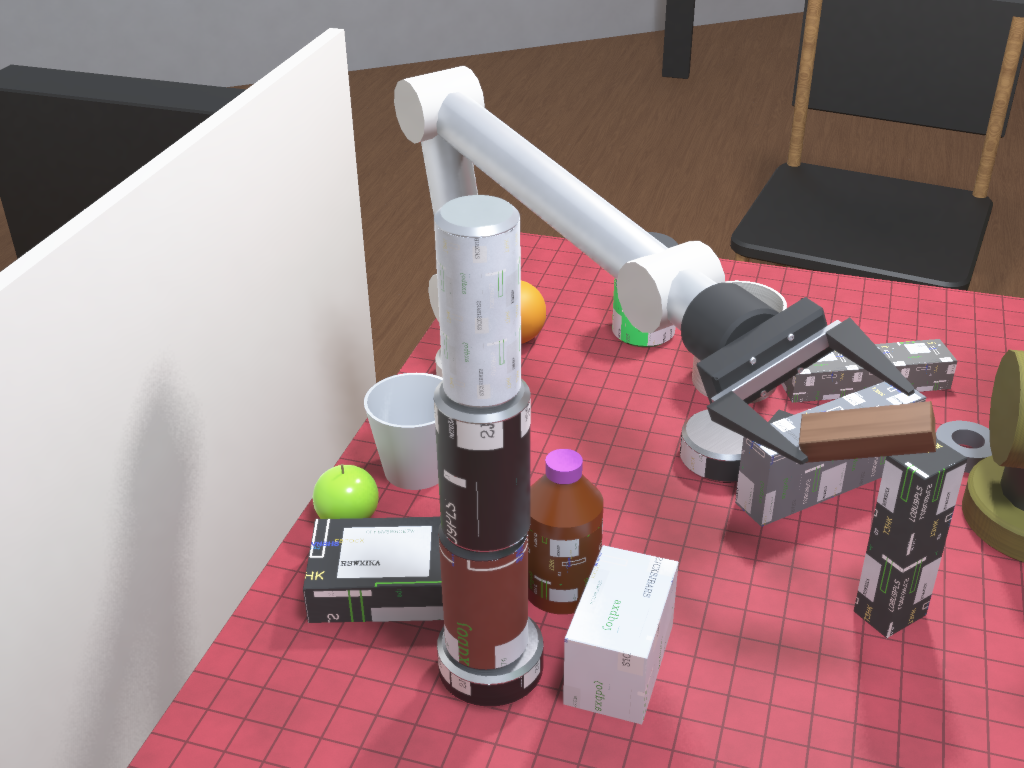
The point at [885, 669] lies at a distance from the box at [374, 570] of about 42.8 centimeters.
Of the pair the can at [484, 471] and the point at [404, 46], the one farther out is the point at [404, 46].
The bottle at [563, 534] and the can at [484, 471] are 18.3 centimeters apart.
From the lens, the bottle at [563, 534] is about 96.4 centimeters away.
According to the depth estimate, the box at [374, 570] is 100.4 centimeters from the camera.
